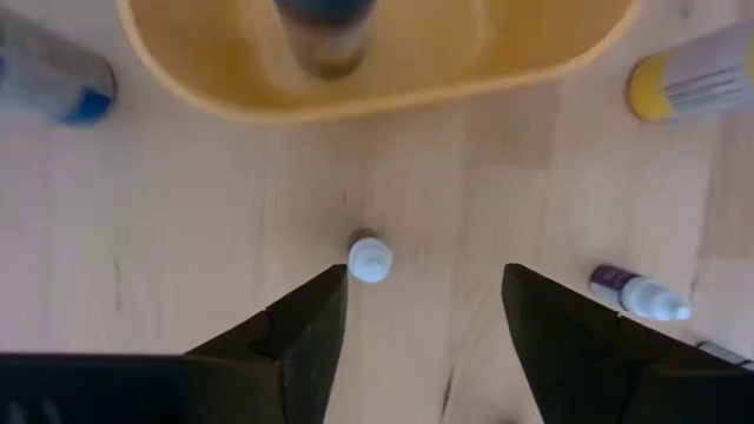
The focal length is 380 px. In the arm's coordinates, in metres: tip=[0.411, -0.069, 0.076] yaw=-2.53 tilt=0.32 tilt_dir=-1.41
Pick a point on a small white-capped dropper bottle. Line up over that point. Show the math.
Small white-capped dropper bottle: at (368, 259)
Where the gripper would land: (392, 258)
Error right in the image ≈ -0.010 m
Error up in the image ≈ 0.000 m
Image right, in the arm's axes = (cos(yaw), sin(yaw)) = (cos(-2.53), sin(-2.53)) = (-0.819, -0.574)
Image up, in the arm's axes = (-sin(yaw), cos(yaw)) = (0.574, -0.819)
Move = error right · image right + error up · image up = -0.010 · (-0.819, -0.574) + 0.000 · (0.574, -0.819) = (0.008, 0.006) m
Target = tip + move = (0.411, -0.069) + (0.008, 0.006) = (0.419, -0.063) m
Length of the move = √(0.008² + 0.006²) = 0.010 m
Lined up to begin with (within 0.02 m)? 0.010 < 0.02, so yes
